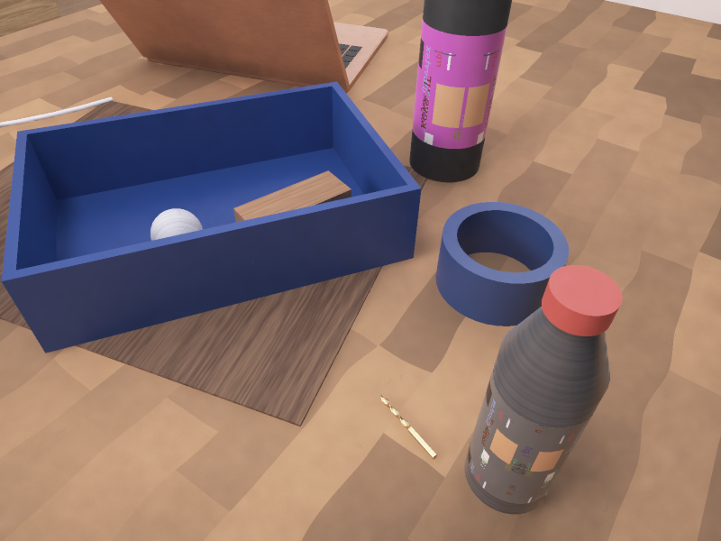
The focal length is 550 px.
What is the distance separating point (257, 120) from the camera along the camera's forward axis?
1.828ft

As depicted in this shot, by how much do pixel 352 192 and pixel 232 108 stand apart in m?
0.142

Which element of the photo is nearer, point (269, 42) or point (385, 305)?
point (385, 305)

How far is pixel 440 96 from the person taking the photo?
1.684 ft

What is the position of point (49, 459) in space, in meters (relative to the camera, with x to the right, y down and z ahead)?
(-0.198, 0.120, 0.350)

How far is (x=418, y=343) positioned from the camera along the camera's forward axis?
1.387 feet

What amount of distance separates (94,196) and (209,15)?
259mm

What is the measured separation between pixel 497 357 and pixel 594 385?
46 millimetres

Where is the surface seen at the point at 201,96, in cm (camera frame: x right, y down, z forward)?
(-20.3, -22.2, 70.5)

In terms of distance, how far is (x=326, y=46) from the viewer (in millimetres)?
637

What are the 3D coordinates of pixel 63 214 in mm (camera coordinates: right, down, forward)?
(-280, -53, 520)

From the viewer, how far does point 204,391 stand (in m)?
0.388

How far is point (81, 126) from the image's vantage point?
1.634 ft

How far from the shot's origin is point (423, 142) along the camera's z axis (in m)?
0.556

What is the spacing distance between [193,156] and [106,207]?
0.318ft

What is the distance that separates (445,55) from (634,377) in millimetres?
307

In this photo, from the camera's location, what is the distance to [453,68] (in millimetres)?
491

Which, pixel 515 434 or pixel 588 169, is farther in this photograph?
pixel 588 169

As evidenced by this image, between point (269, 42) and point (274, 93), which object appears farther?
point (269, 42)

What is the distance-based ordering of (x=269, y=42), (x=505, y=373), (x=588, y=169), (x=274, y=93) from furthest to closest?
(x=269, y=42), (x=588, y=169), (x=274, y=93), (x=505, y=373)

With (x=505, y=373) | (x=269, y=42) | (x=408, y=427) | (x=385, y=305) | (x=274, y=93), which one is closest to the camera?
(x=505, y=373)

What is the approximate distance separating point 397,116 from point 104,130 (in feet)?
1.096

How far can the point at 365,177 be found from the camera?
53.3 cm
